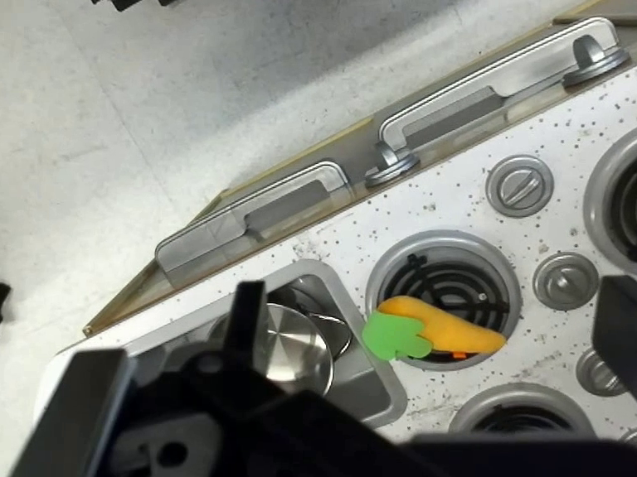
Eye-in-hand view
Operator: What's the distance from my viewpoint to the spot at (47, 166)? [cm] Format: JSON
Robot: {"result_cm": 121.6}
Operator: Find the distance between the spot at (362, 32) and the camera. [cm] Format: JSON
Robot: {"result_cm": 103.4}
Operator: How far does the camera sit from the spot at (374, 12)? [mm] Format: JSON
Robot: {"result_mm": 1020}
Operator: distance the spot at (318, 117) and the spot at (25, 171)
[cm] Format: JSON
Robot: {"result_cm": 60.5}
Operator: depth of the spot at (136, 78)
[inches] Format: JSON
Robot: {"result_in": 44.3}
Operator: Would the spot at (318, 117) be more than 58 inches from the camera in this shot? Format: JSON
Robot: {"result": false}
